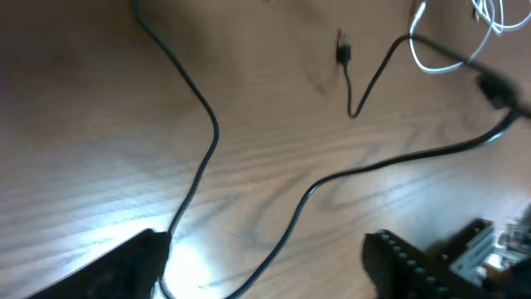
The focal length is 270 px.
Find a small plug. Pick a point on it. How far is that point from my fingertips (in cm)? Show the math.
Where the fingertips would meet: at (264, 245), depth ≈ 9.5 cm
Small plug: at (343, 44), depth ≈ 28.8 cm
Ahead = object depth - fingertip depth = 28.8 - 9.5 = 19.3 cm
Right of the fingertips ≈ 8.3 cm
Down from the fingertips ≈ -14.7 cm
Straight-line distance = √(ahead² + right² + down²) = √(19.3² + 8.3² + (-14.7)²) = 25.6 cm
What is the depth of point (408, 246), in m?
0.08
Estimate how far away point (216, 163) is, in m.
0.23
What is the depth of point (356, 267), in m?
0.33
